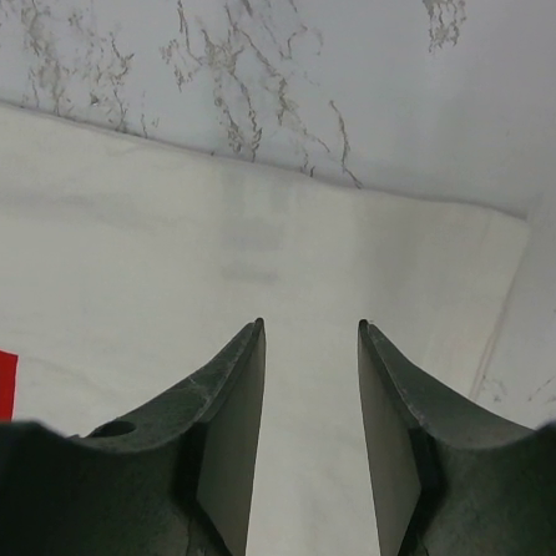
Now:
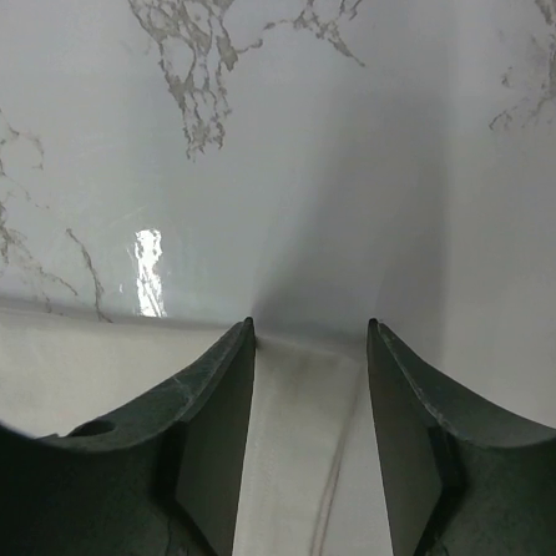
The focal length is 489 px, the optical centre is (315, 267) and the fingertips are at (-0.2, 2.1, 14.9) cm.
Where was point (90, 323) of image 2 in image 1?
[340, 186]
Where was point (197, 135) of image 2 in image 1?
[439, 35]
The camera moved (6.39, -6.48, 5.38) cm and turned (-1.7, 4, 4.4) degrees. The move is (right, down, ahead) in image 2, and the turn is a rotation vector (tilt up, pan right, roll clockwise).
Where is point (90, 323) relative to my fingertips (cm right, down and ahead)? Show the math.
Same point in image 1: (340, 186)
Lens distortion: small
Corrected for the turn = (340, 186) rotated by (1.7, -4, -4.4) degrees = (299, 171)
Parallax in x = 299 - 90 = 209 px
Pixels from centre = 299 - 315 = -16 px
Depth = (focal length · move right - pixels from centre · move ahead) / parallax = (489 · 6.39 - (-16) · 5.38) / 209 = (3124.71 - (-86.08)) / 209 = 3210.79 / 209 = 15.4 cm
Right of the camera = (x - centre x) · depth / focal length = (90 - 315) · 15.4 / 489 = -7.1 cm
Down from the camera = (y - centre y) · depth / focal length = (323 - 267) · 15.4 / 489 = 1.8 cm
From the fingertips = (right, down, depth) - fingertips = (-7.1, 1.8, 15.4) - (-0.2, 2.1, 14.9) = (-6.9, -0.3, 0.5) cm
If I closed now, would that point be between the fingertips? no
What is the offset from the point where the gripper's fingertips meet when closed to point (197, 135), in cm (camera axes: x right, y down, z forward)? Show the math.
Same point in image 1: (439, 35)
Lens distortion: small
Corrected for the turn = (439, 35) rotated by (1.7, -4, -4.4) degrees = (386, 13)
Parallax in x = 386 - 197 = 189 px
Pixels from centre = 386 - 315 = 71 px
Depth = (focal length · move right - pixels from centre · move ahead) / parallax = (489 · 6.39 - 71 · 5.38) / 189 = (3124.71 - 381.98) / 189 = 2742.73 / 189 = 14.5 cm
Right of the camera = (x - centre x) · depth / focal length = (197 - 315) · 14.5 / 489 = -3.5 cm
Down from the camera = (y - centre y) · depth / focal length = (135 - 267) · 14.5 / 489 = -3.9 cm
From the fingertips = (right, down, depth) - fingertips = (-3.5, -3.9, 14.5) - (-0.2, 2.1, 14.9) = (-3.3, -6.0, -0.4) cm
If I closed now, would that point be between the fingertips? no
